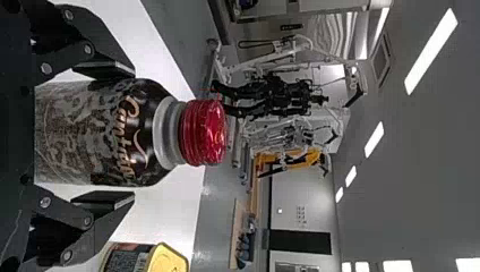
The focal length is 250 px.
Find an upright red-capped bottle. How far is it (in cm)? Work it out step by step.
Position in the image: (207, 134)
Edges: (130, 81), (130, 186)
Size in the image = 186 - 81 = 105 px
Physical size: about 6.1 cm
Depth = focal length * physical size / size in the image = 250 * 6.1 / 105 = 14.5 cm
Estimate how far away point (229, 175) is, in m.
3.906
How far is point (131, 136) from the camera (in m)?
0.129
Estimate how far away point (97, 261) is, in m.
0.226
